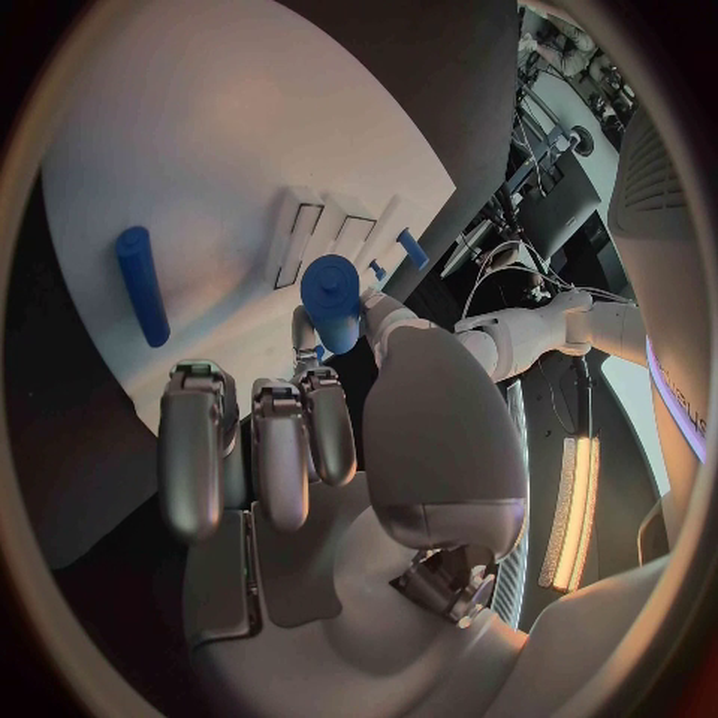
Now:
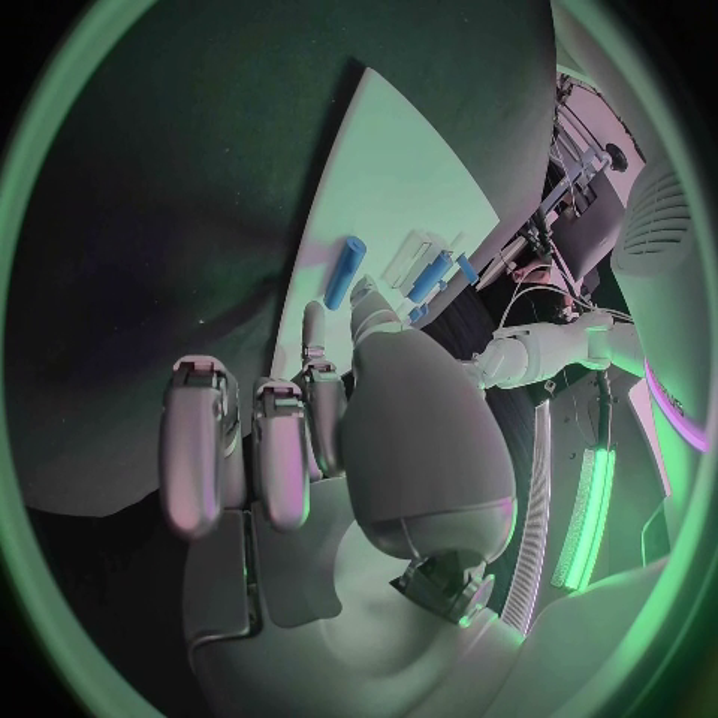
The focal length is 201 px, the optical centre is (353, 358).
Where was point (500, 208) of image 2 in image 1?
[456, 175]
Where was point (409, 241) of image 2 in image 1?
[284, 209]
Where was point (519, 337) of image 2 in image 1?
[486, 327]
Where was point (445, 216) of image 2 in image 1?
[351, 162]
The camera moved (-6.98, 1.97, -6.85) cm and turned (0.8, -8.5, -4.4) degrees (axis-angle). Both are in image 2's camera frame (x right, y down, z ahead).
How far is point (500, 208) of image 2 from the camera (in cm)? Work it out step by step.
Same point in image 1: (456, 175)
Lens distortion: too large to triangulate
Depth ≈ 25.6 cm
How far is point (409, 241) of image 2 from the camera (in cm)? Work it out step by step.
Same point in image 1: (284, 209)
Lens distortion: too large to triangulate
Depth ≈ 17.0 cm
